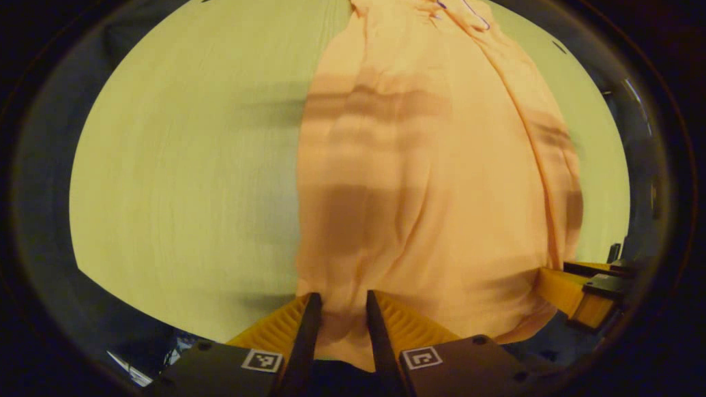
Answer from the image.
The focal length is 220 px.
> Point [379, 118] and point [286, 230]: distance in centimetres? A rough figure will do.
That's roughly 10 centimetres.
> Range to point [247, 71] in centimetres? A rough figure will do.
The camera is 14 centimetres from point [247, 71].
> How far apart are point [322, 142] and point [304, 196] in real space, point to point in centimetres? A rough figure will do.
Around 4 centimetres, point to point.
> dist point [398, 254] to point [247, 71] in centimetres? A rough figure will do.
Somewhere around 20 centimetres.
